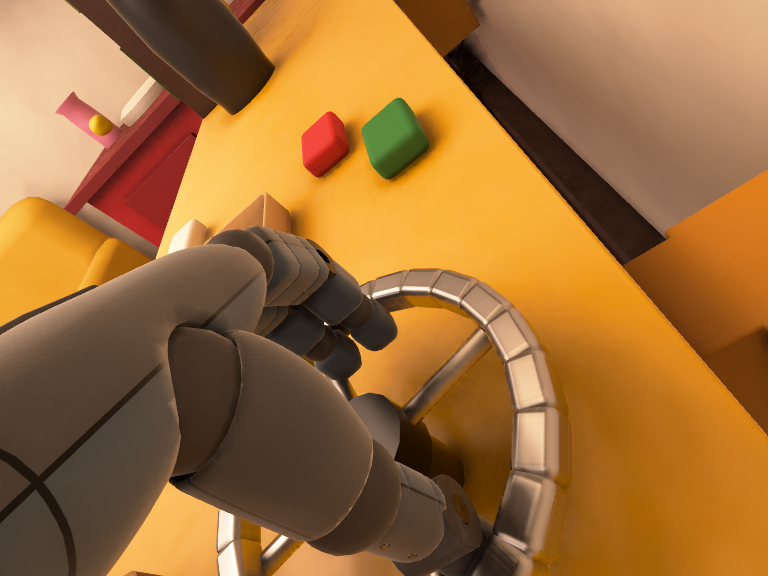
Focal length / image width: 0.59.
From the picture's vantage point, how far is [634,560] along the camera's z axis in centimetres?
12.4

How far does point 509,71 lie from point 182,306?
62.10 inches

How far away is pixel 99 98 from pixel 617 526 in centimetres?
250.4

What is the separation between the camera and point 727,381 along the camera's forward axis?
202 mm

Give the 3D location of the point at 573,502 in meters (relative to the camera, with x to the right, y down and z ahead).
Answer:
(0.058, 0.066, 0.141)

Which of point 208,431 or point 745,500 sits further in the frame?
point 745,500

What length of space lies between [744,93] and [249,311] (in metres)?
0.496

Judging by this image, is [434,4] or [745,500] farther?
[434,4]

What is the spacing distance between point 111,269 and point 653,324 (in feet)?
8.150

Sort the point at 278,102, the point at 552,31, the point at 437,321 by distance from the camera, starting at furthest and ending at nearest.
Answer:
the point at 552,31
the point at 278,102
the point at 437,321

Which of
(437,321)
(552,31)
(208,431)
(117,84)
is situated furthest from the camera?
(117,84)

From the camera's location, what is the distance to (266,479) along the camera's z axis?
71 millimetres

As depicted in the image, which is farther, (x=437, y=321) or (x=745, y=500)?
(x=437, y=321)

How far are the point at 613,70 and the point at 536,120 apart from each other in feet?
2.887

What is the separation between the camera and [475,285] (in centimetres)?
14.8

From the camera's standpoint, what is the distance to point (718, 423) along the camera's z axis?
129 mm

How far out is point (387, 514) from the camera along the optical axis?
8.7 cm

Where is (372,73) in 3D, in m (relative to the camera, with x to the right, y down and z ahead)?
(-0.011, -0.212, 0.453)

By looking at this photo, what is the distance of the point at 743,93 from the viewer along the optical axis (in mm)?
405

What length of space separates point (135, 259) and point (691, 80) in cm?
248.0

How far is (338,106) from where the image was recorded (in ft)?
1.523

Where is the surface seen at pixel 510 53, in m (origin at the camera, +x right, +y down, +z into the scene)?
(0.341, -0.632, 1.238)

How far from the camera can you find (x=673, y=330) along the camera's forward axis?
0.149m
